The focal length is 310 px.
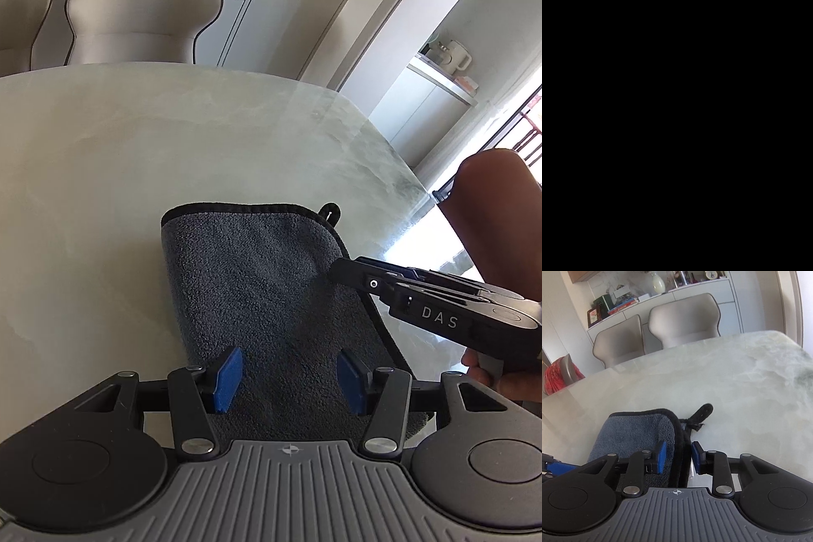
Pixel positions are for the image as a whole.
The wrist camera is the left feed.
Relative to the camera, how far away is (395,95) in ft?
4.443

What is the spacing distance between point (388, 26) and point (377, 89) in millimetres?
322

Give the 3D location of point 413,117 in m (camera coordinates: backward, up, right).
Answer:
(-1.554, 0.924, 0.832)

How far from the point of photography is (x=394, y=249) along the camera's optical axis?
0.311 metres

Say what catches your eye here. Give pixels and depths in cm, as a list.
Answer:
- grey towel [263,292]: 18.9 cm
- pale marble table [78,175]: 21.1 cm

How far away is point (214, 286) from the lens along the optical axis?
0.176m

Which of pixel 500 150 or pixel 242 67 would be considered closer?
pixel 500 150

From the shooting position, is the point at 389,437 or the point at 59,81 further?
the point at 59,81

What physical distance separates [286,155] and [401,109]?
155.5cm

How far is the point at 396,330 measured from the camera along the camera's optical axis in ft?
0.828

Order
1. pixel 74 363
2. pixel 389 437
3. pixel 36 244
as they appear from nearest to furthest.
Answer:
1. pixel 389 437
2. pixel 74 363
3. pixel 36 244

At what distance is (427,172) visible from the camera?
6.486 ft

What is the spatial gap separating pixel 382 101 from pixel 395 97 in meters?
0.087

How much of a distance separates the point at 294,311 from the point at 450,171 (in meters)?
2.251

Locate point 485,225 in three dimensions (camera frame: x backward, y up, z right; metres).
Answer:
(-0.662, 0.121, 0.550)

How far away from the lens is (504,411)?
0.056 meters

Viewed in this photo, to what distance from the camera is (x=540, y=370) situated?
121mm

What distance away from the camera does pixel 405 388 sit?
0.262 ft
